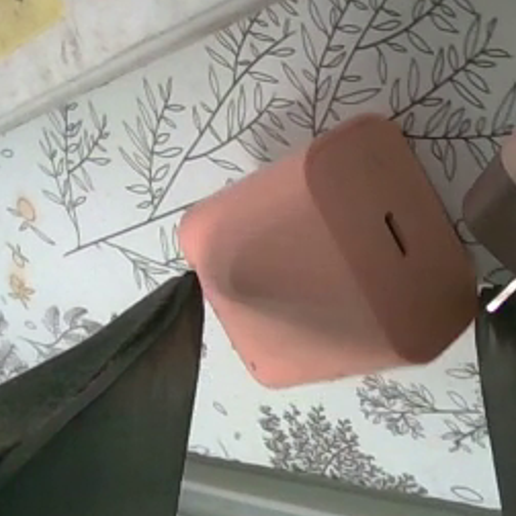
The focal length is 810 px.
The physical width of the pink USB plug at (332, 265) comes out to 0.047 meters.
